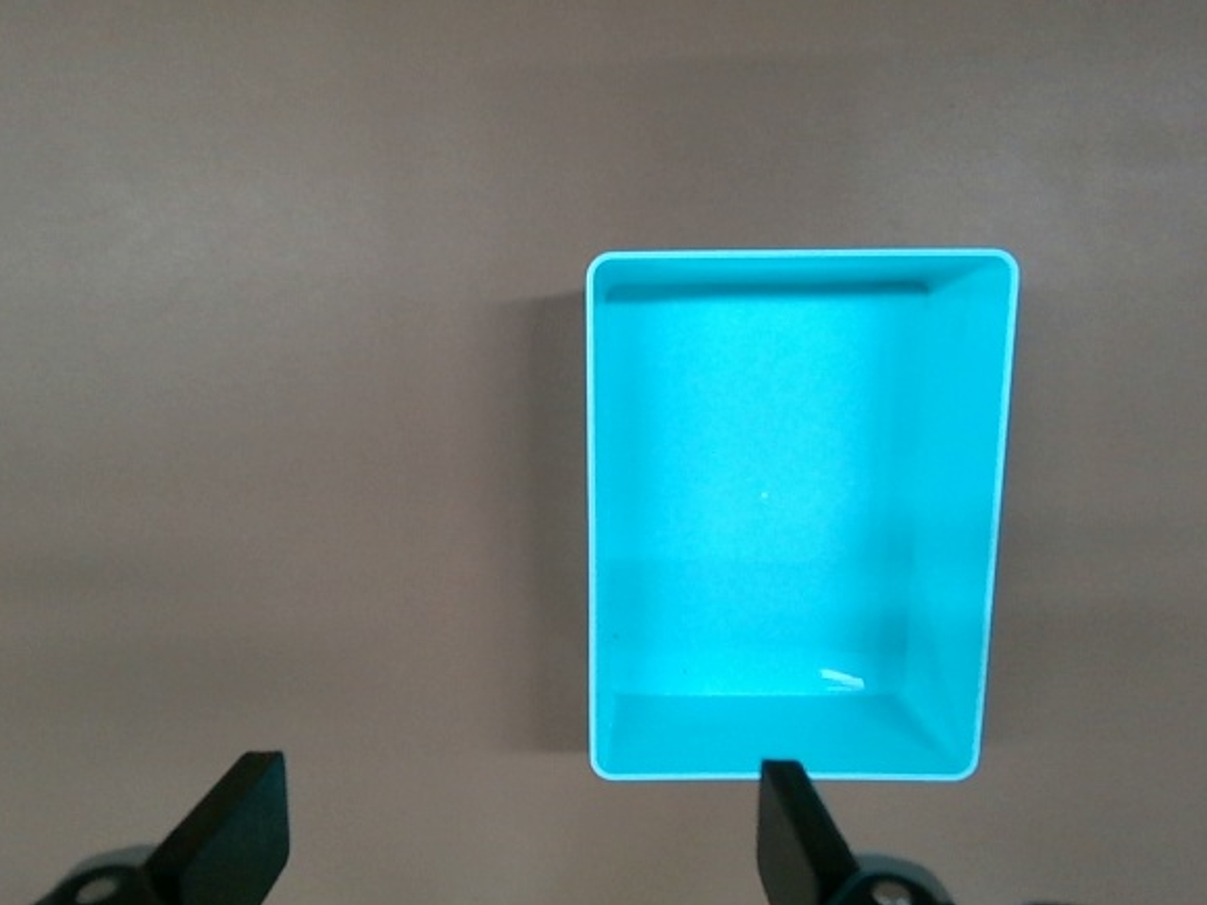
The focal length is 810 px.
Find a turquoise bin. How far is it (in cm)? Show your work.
Pixel: (798, 408)
Edges: (589, 514), (999, 514)
Apparent size = 999 - 589 = 410 px
True size ≈ 25.7 cm
Distance from the camera = focal length × true size / apparent size = 810 × 25.7 / 410 = 50.8 cm
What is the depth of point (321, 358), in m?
0.558
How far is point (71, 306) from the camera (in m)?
0.557
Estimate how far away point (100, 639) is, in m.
0.597
